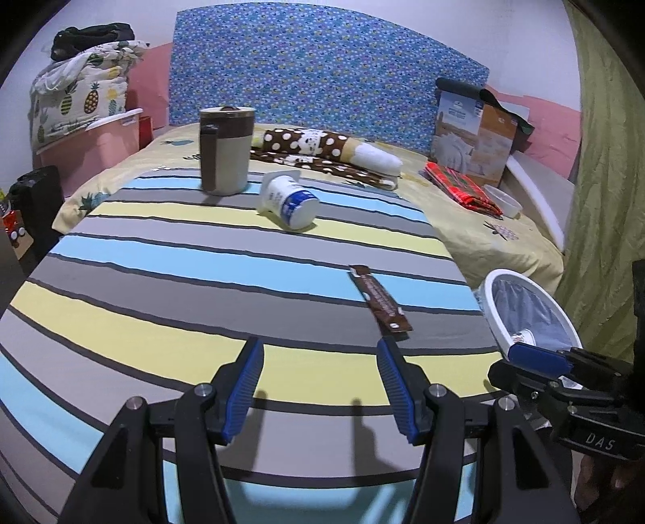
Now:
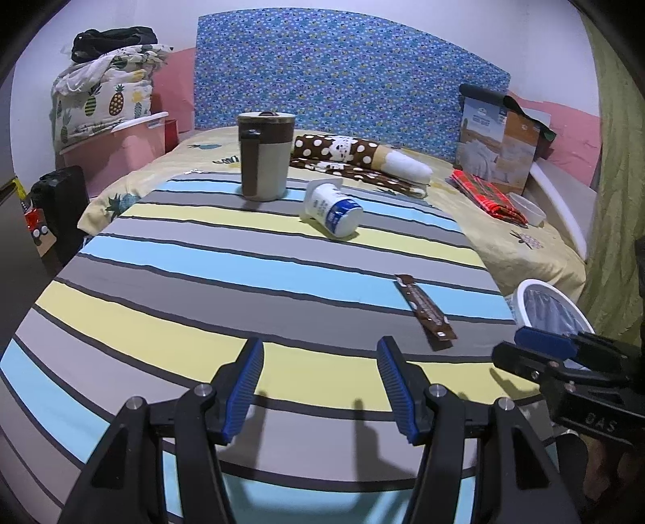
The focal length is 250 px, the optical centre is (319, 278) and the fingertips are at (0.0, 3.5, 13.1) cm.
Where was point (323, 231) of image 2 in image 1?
[280, 223]
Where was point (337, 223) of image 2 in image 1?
[291, 215]
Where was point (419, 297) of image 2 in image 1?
[373, 287]
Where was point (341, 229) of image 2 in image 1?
[296, 221]
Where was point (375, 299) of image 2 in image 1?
[325, 290]
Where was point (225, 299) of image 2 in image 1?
[178, 293]
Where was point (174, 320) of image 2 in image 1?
[131, 315]
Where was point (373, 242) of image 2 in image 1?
[330, 233]
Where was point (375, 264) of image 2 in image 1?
[329, 255]
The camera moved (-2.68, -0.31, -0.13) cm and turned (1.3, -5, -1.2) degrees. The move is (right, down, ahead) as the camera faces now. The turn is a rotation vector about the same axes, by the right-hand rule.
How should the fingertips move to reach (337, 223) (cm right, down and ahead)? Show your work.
Match in image 1: (291, 215)
Lens distortion: small
Corrected for the turn = (291, 215) rotated by (-1.3, 5, 1.2) degrees = (314, 221)
Shift in x = 314 - 337 = -23 px
Pixels from centre = 314 - 319 = -5 px
Depth = (focal length * move right - pixels from centre * move ahead) / shift = (250 * (-2.68) - (-5) * (-0.13)) / (-23) = (-670 - 0.65) / (-23) = -670.65 / (-23) = 29.2 cm
Right of the camera = (x - centre x) * depth / focal length = (337 - 319) * 29.2 / 250 = 2.1 cm
Down from the camera = (y - centre y) * depth / focal length = (223 - 278) * 29.2 / 250 = -6.4 cm
From the fingertips = (right, down, depth) - fingertips = (2.1, -6.4, 29.2) - (0.0, 3.5, 13.1) = (2.1, -9.9, 16.1) cm
Is that point where the fingertips would close? no
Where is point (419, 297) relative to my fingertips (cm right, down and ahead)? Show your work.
Match in image 1: (373, 287)
Lens distortion: too large to triangulate
Depth ~ 23.4 cm
Right of the camera ~ 10.0 cm
Down from the camera ~ 1.9 cm
From the fingertips = (right, down, depth) - fingertips = (10.0, 1.9, 23.4) - (0.0, 3.5, 13.1) = (10.0, -1.6, 10.3) cm
Is that point where the fingertips would close? no
